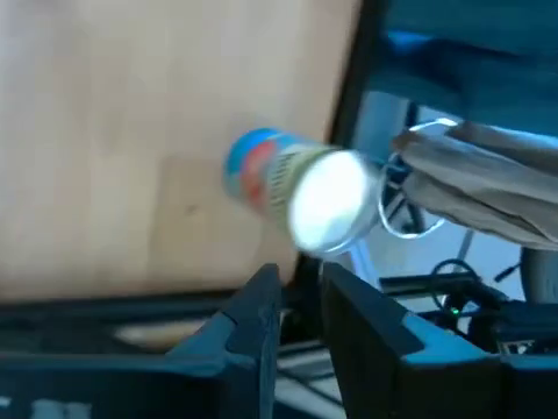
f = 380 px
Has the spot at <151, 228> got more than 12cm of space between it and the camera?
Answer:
Yes
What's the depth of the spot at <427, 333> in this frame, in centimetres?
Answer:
6.6cm
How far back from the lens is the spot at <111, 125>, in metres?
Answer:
0.240m
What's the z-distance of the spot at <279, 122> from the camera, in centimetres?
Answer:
30.4cm
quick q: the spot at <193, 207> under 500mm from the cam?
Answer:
Yes
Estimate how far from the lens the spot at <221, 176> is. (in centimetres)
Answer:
29.2cm
